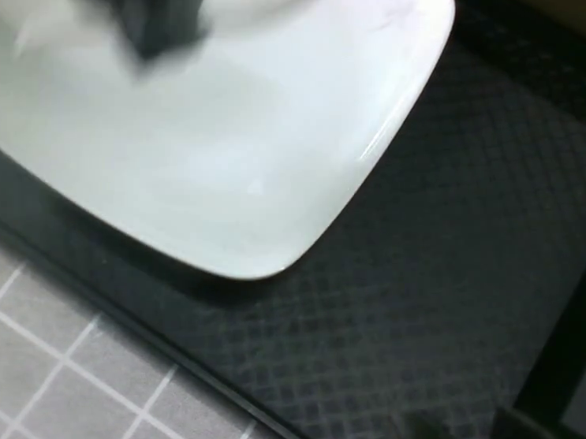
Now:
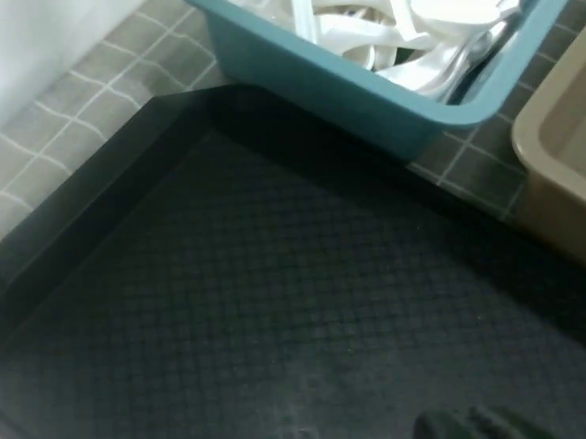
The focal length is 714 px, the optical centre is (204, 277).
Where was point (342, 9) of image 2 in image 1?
out of view
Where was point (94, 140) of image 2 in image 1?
out of view
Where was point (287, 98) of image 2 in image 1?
out of view
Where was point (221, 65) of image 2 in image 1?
out of view
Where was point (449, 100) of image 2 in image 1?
out of view
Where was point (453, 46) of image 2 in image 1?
out of view
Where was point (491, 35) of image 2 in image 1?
out of view
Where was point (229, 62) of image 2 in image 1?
out of view
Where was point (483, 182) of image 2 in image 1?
out of view
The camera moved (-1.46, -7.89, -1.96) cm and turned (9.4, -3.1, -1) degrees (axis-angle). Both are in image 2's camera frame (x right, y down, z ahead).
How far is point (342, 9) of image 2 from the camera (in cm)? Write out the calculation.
In image 1: out of view, so can't triangulate
Depth by eye ≈ 51.4 cm
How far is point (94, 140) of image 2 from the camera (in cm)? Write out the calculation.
In image 1: out of view, so can't triangulate
Depth by eye ≈ 50.9 cm
